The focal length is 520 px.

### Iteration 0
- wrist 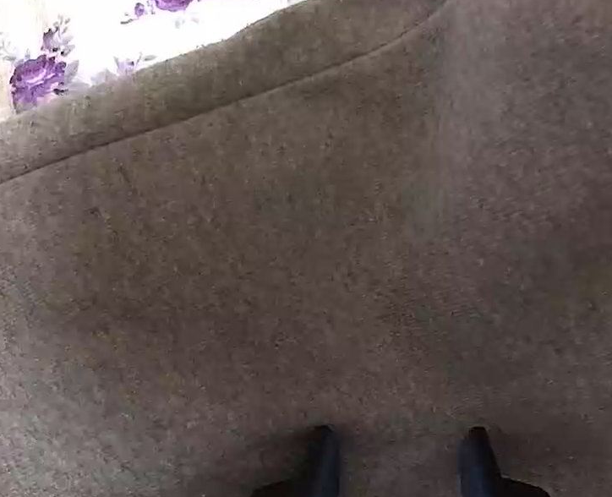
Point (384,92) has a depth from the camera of 120 mm.
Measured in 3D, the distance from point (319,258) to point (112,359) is 48 mm.

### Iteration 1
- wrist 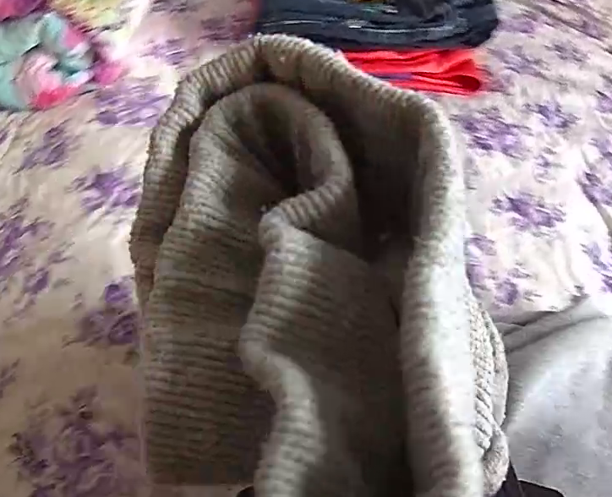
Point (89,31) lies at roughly 368 mm from the camera.
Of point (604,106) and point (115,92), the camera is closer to point (115,92).
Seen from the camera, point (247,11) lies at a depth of 528 mm.
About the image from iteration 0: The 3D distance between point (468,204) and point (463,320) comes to 25 mm.
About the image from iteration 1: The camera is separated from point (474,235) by 369 mm.
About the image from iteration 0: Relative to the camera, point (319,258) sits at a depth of 111 mm.
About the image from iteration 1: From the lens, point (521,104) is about 483 mm away.
